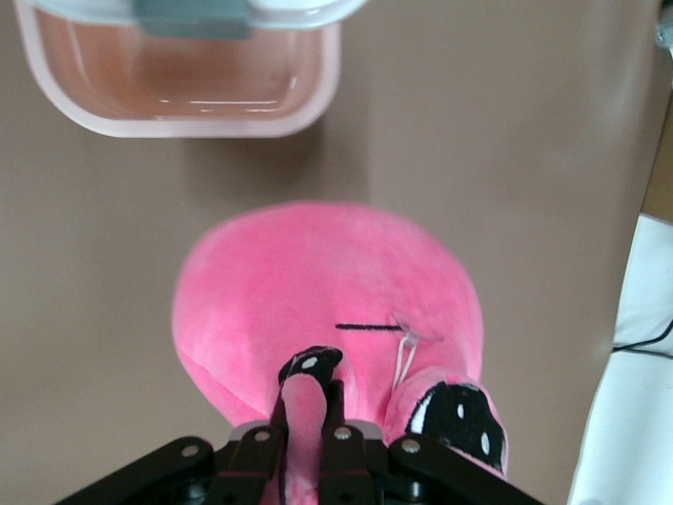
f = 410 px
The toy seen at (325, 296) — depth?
21.8 centimetres.
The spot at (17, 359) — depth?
52.4 centimetres.
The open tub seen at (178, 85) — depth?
44.4 centimetres.
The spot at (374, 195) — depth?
51.0 centimetres.
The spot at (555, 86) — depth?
49.2 centimetres.
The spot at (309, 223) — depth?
26.4 centimetres.
